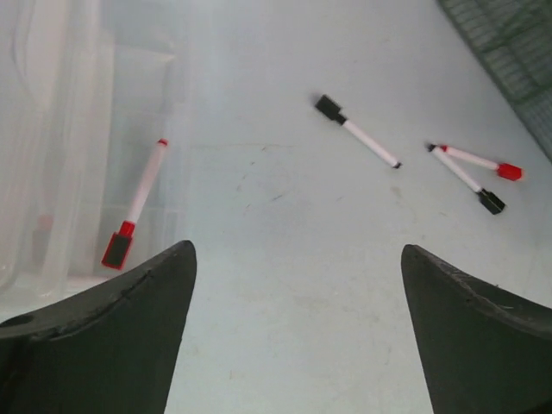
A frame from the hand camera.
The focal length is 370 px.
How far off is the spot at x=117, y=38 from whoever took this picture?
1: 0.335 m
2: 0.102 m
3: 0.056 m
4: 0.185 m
1

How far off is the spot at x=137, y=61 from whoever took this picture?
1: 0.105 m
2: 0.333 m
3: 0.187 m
2

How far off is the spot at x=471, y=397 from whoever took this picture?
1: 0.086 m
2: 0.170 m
1

